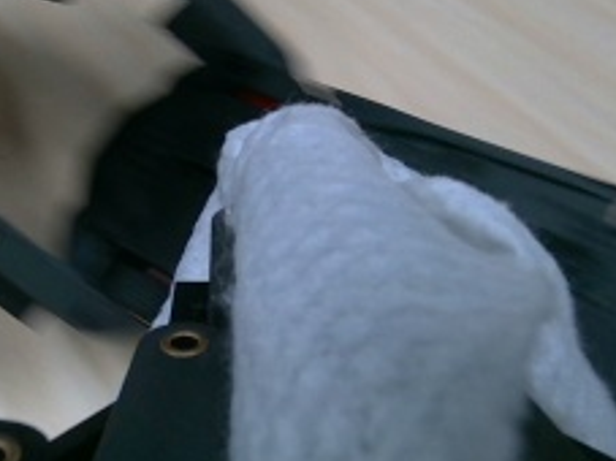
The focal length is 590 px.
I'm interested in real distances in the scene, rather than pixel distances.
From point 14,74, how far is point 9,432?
0.166 metres

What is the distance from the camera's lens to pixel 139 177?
0.139 m

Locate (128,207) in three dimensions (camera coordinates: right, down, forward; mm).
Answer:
(-42, -5, 134)

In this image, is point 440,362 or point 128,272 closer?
point 440,362

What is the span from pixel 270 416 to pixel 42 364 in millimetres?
95

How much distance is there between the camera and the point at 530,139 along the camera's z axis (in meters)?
0.180

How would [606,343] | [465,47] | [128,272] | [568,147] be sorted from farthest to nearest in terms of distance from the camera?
[465,47], [568,147], [128,272], [606,343]

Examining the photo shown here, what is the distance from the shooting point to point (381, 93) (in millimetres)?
188

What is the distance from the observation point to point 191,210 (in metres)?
0.125

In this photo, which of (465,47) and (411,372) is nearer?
(411,372)

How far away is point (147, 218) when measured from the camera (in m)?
0.128

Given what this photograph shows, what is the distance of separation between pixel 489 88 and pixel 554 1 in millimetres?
51

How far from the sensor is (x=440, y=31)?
20.4 cm

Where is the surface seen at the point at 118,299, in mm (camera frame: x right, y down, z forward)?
(-40, 15, 121)

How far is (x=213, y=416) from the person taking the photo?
6.1 centimetres

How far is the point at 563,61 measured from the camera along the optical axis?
19.8 centimetres

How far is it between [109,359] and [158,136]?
56 mm

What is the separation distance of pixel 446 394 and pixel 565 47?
0.170m

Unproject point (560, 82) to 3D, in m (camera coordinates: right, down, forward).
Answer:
(0.076, -0.046, 0.192)

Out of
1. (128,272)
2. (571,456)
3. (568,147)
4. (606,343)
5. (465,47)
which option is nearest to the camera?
(571,456)

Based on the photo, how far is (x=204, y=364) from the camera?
2.70 inches

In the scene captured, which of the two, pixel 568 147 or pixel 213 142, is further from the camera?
pixel 568 147
